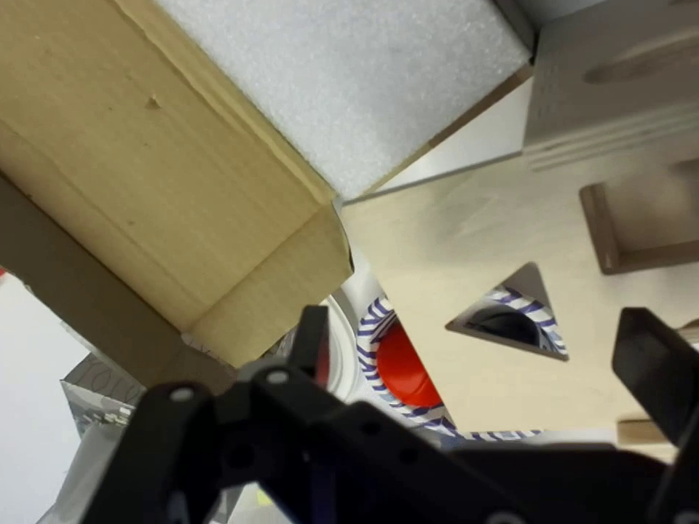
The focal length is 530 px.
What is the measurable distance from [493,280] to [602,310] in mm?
40

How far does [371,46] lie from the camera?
0.242 meters

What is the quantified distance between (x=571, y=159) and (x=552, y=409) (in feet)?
0.395

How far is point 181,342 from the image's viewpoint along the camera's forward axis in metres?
0.306

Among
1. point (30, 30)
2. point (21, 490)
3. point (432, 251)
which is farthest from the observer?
point (21, 490)

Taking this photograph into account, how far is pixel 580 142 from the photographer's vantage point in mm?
154

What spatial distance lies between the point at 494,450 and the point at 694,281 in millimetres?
117

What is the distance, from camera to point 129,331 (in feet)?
0.944

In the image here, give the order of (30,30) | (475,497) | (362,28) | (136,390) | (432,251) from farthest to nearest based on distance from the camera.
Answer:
(136,390) > (30,30) > (362,28) > (432,251) > (475,497)

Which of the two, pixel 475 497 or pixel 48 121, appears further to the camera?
pixel 48 121

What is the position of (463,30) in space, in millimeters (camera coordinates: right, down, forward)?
(49, -99, 227)

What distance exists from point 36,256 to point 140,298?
2.16 inches

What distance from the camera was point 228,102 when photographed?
11.10 inches

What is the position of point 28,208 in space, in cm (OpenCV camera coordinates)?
(-16.7, -2.8, 28.4)

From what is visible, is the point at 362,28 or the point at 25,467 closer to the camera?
the point at 362,28

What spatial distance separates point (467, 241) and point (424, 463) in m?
0.119

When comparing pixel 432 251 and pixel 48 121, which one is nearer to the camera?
pixel 432 251

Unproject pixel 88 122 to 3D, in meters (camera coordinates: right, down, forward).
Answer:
(-0.133, -0.071, 0.278)

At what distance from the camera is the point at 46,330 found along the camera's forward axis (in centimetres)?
48.6

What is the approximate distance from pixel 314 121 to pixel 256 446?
192 mm

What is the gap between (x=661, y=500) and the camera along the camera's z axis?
72 millimetres

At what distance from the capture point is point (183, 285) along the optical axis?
304 mm

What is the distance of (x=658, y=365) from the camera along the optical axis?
0.433ft
